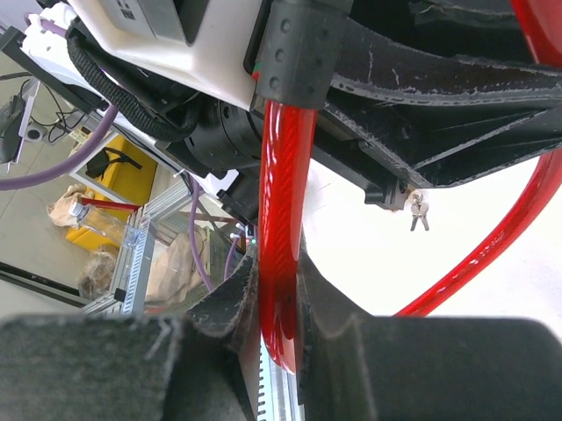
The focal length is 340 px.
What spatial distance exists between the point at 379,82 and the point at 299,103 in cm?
3.0

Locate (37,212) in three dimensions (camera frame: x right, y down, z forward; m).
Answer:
(-1.741, -0.002, 2.403)

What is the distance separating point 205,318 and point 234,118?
0.131 meters

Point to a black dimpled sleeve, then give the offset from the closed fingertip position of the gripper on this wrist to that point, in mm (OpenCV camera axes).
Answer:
(303,53), offset (7, -58, -64)

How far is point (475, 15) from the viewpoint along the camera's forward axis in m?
0.109

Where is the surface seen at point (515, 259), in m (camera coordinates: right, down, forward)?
(0.252, 0.050, 0.367)

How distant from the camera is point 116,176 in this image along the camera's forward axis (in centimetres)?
266.3

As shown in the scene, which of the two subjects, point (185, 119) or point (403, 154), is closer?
point (403, 154)

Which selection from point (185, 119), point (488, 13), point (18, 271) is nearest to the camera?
point (488, 13)

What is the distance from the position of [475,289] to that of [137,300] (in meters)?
0.706

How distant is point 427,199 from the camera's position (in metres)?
0.467

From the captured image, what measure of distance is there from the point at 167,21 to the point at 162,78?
0.274 feet

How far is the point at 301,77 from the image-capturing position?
0.285 feet

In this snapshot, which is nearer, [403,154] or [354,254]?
[403,154]

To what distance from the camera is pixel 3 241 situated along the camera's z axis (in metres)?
2.148

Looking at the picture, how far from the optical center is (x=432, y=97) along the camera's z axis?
0.105 m

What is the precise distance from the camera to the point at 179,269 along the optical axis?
40.20 inches

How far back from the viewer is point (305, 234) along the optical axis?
0.567 m
